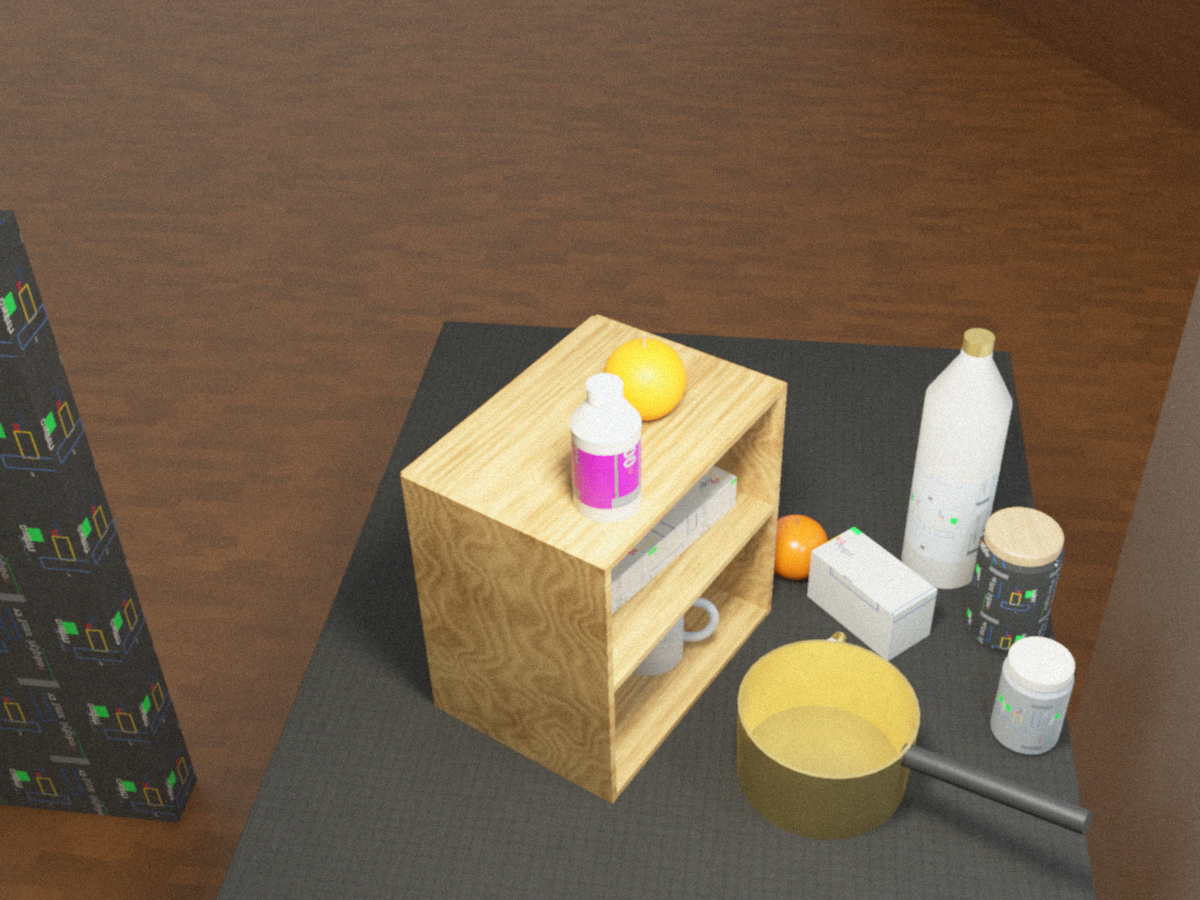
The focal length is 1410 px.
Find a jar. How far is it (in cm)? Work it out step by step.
Position in the image: (1014, 577)
Edge pixels: (1001, 650), (1029, 509)
Size in pixels = √((1029 - 1001)² + (650 - 509)²) = 144 px
Actual size ≈ 15.5 cm
Distance from the camera = focal length × actual size / size in pixels = 1410 × 15.5 / 144 = 151.8 cm
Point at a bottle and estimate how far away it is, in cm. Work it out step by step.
Position in the image: (606, 452)
Edge pixels: (571, 449), (640, 447)
Size in pixels = √((640 - 571)² + (449 - 447)²) = 69 px
Actual size ≈ 5.8 cm
Distance from the camera = focal length × actual size / size in pixels = 1410 × 5.8 / 69 = 118.5 cm
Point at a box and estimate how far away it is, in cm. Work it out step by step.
Position in the image: (871, 593)
Edge pixels: (817, 548), (925, 636)
Size in pixels = √((925 - 817)² + (636 - 548)²) = 139 px
Actual size ≈ 14.7 cm
Distance from the camera = focal length × actual size / size in pixels = 1410 × 14.7 / 139 = 149.1 cm
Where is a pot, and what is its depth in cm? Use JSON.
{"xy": [849, 733], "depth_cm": 141.9}
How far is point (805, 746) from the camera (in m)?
1.408
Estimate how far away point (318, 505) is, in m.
3.169
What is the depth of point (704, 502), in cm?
140.3
